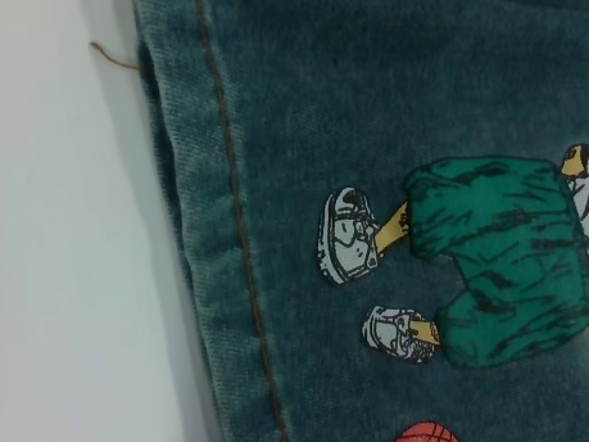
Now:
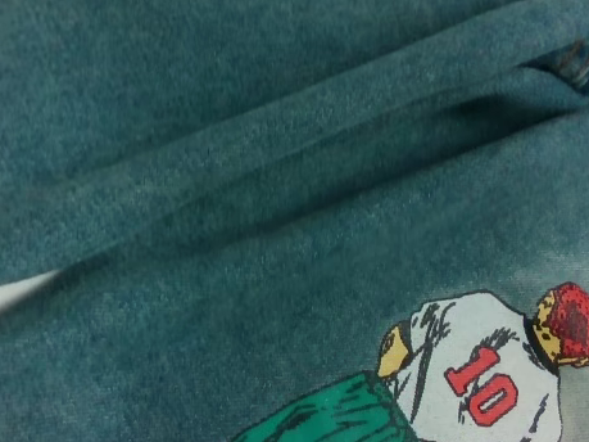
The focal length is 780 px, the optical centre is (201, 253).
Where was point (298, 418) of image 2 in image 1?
[493, 170]
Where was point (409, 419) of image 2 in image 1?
[581, 217]
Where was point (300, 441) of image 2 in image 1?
[491, 189]
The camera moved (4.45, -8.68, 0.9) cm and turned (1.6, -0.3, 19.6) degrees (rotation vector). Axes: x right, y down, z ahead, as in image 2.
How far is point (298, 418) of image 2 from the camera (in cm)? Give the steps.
Match in image 1: (493, 170)
Lens distortion: small
Without the rotation = (493, 170) rotated by (-1.6, 0.3, -19.6) degrees = (455, 98)
Parallax in y = 98 − 418 = -320 px
Pixels from centre = 98 − 253 = -155 px
Depth = (focal length × move down − pixels from centre × move ahead) / parallax = (780 × (-8.68) − (-155) × 0.9) / (-320) = (-6770.4 − (-139.5)) / (-320) = -6630.9 / (-320) = 20.7 cm
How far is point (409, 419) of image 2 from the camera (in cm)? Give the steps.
Match in image 1: (581, 217)
Lens distortion: small
Without the rotation = (581, 217) rotated by (-1.6, 0.3, -19.6) degrees = (554, 112)
Parallax in y = 112 − 419 = -307 px
Pixels from centre = 112 − 253 = -141 px
Depth = (focal length × move down − pixels from centre × move ahead) / parallax = (780 × (-8.68) − (-141) × 0.9) / (-307) = (-6770.4 − (-126.9)) / (-307) = -6643.5 / (-307) = 21.6 cm
